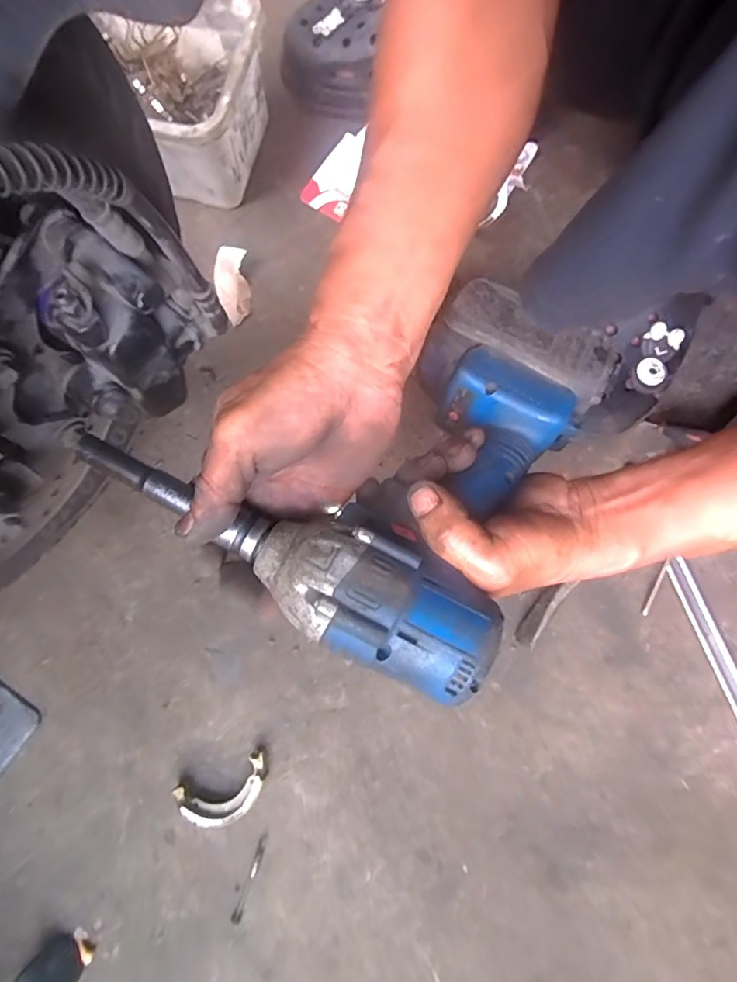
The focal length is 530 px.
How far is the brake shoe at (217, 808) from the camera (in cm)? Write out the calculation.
Opposite edges: (178, 810), (269, 769)
Actual size across the view ≈ 7.5 cm
Size in the image = √((269 − 178)² + (810 − 769)²) = 100 px
Depth = focal length × actual size / size in the image = 530 × 7.5 / 100 = 39.8 cm
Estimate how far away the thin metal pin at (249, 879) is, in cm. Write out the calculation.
Opposite edges: (266, 832), (233, 924)
Actual size across the view ≈ 7.4 cm
Size in the image = √((266 − 233)² + (924 − 832)²) = 98 px
Depth = focal length × actual size / size in the image = 530 × 7.4 / 98 = 40.0 cm
